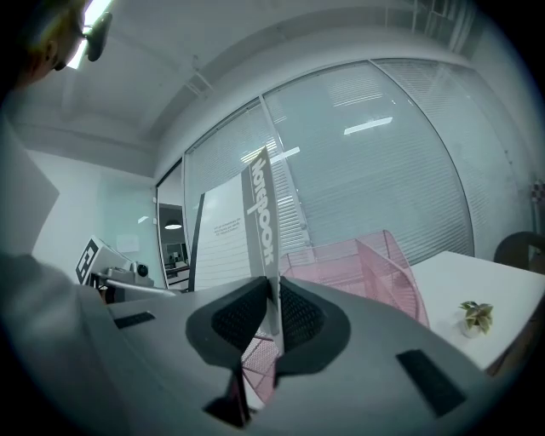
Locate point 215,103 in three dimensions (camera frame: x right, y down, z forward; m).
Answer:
(-0.707, -1.385, 1.216)

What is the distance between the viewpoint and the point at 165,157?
1556mm

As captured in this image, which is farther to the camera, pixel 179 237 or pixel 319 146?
pixel 179 237

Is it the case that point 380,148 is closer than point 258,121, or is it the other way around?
point 380,148

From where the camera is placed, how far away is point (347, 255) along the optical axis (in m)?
0.36

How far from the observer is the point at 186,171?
127.3cm

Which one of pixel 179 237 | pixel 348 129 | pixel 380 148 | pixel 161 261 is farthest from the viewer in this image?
pixel 179 237

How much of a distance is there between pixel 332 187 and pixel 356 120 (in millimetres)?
496

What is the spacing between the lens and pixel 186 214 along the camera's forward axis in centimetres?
118.2

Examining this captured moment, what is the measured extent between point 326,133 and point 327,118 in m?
0.13

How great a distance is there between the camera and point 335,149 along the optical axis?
0.68 m

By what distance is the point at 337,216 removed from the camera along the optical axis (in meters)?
0.65

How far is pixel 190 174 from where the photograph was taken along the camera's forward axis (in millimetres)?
1255

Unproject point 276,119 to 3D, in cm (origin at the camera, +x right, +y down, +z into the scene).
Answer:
(2.6, -73.6, 85.8)

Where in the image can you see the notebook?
(255,213)

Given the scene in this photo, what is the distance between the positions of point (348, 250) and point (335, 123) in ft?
2.61

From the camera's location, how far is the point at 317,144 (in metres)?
0.72

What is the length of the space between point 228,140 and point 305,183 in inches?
33.14
